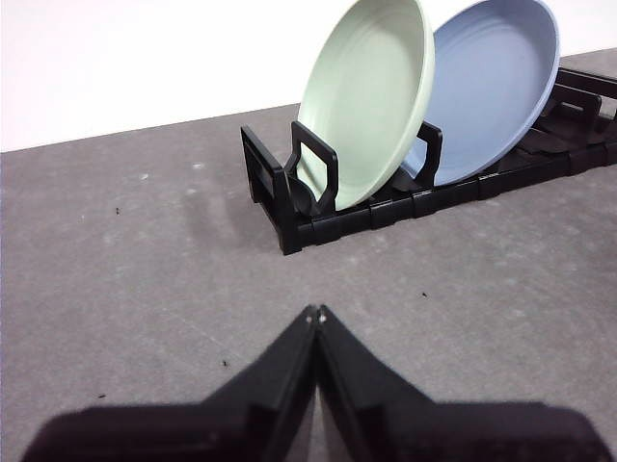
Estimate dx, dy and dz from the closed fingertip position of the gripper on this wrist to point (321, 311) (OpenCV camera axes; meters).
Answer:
(0.002, -0.004, -0.009)

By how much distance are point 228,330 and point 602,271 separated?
0.273 meters

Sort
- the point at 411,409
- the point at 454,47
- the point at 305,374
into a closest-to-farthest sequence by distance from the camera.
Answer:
the point at 411,409 → the point at 305,374 → the point at 454,47

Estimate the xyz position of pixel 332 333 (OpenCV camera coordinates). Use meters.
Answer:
(0.004, 0.025, 0.108)

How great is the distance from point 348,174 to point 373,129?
1.78 inches

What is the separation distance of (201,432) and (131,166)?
55.6 centimetres

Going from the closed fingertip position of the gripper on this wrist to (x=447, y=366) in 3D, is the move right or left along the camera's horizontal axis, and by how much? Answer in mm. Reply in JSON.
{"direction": "right", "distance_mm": 78}

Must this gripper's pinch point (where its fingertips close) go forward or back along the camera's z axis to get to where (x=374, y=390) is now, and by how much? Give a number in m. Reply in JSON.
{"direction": "back", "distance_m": 0.050}

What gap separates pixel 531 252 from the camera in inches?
13.68

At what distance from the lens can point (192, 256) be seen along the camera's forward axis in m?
0.375

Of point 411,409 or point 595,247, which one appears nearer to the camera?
point 411,409

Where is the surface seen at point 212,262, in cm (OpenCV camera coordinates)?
(-8.6, 2.6, 36.6)

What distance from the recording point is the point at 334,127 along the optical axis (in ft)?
1.440

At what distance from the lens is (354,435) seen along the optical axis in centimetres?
7.5

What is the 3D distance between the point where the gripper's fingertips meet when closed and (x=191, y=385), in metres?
0.163

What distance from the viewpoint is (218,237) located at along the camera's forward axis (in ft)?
1.307

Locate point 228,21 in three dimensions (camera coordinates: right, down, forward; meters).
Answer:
(-0.129, -0.312, 0.651)

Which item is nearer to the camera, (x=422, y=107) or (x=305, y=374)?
(x=305, y=374)

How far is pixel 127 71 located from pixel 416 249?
51.3 centimetres

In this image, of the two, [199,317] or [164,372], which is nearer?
[164,372]

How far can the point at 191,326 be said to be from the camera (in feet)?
0.996

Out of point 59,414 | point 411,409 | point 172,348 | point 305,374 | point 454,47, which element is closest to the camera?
point 411,409

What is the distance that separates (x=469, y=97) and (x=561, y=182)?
126 mm

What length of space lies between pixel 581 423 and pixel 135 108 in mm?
715

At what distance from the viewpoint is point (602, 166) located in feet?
1.524

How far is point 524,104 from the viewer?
1.262 feet

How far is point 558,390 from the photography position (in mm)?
241
